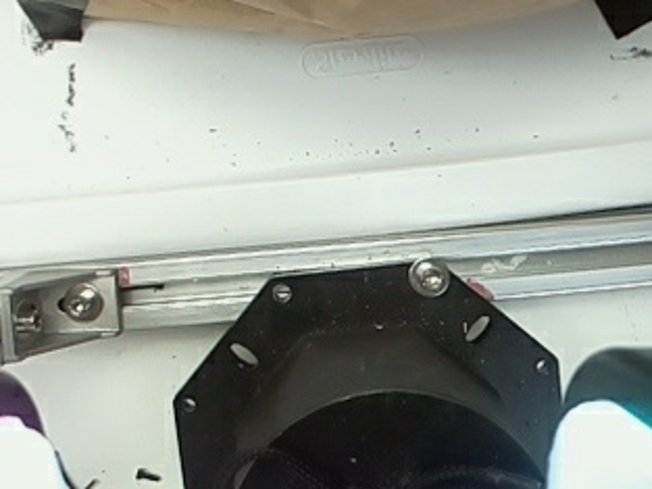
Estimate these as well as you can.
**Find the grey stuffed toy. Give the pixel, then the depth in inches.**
I don't see any grey stuffed toy in this image.

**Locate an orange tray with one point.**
I can't spot any orange tray.

